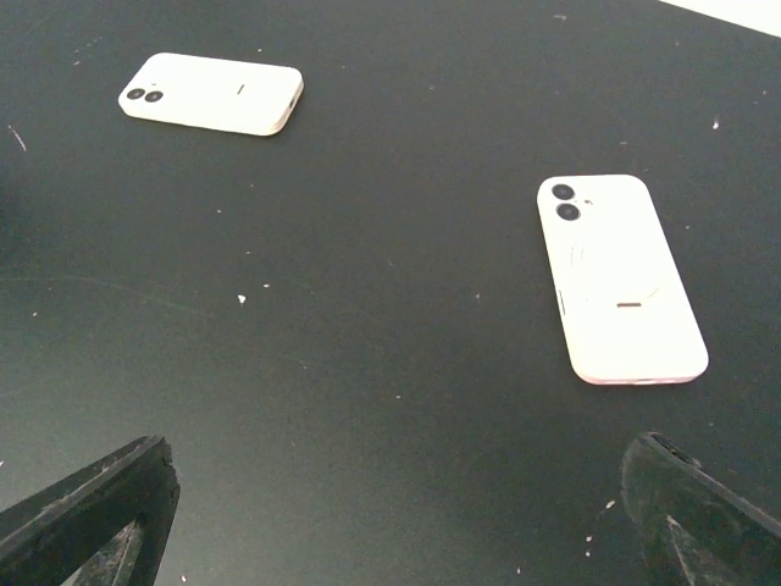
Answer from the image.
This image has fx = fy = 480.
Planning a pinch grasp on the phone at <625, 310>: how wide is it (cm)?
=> Approx. 7.6 centimeters.
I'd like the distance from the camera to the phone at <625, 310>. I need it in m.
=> Approx. 0.284 meters.
